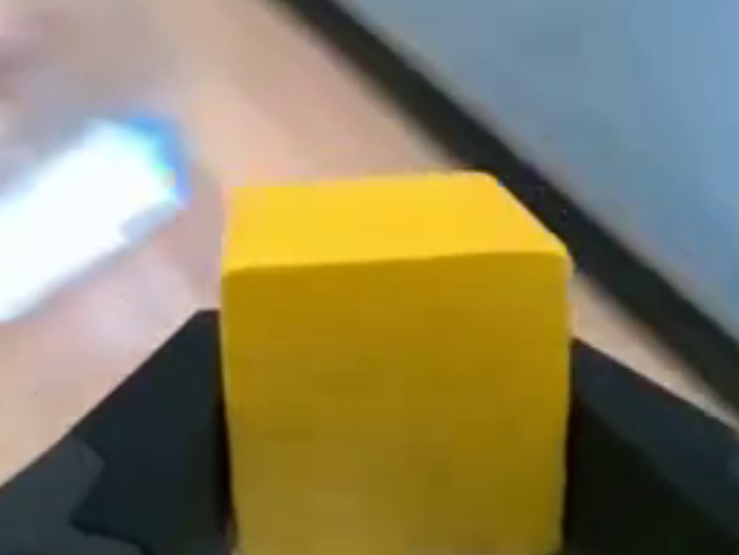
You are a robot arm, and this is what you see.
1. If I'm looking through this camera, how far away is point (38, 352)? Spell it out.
Forty-one centimetres.
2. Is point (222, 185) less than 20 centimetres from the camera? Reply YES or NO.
NO.
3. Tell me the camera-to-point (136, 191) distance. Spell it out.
Forty-five centimetres.
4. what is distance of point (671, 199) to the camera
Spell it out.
One hundred forty-four centimetres.
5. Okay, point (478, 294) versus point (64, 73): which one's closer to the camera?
Point (478, 294).
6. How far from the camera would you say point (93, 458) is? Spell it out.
Seven centimetres.
